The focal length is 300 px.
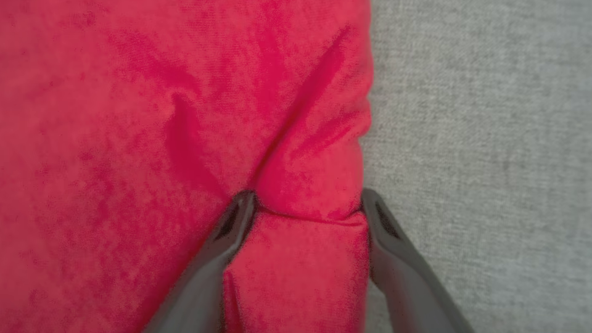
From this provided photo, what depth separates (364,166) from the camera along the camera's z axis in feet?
0.315

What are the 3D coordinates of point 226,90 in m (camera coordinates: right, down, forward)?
(-0.024, -0.026, 0.103)

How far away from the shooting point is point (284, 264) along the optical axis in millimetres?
81

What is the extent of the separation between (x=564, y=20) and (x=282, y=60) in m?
0.094

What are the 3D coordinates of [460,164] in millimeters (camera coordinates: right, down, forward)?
(51, 0, 94)

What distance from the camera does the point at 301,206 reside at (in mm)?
89

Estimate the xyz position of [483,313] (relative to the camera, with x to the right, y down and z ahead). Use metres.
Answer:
(0.055, 0.043, 0.087)

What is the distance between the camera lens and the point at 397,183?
0.095 m

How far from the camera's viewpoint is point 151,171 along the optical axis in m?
0.098

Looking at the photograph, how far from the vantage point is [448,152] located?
95 millimetres

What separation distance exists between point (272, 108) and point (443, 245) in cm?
6.8

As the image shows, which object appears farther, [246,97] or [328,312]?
[246,97]

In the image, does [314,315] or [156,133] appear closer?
[314,315]

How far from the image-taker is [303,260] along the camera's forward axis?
8.2 cm

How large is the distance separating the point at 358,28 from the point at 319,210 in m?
0.057

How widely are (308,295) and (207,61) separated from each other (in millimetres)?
82

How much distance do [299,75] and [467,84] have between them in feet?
0.177

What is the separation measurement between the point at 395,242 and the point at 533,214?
0.046 m

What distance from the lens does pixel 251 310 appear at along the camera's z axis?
77mm

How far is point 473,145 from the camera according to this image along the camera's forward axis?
9.5cm
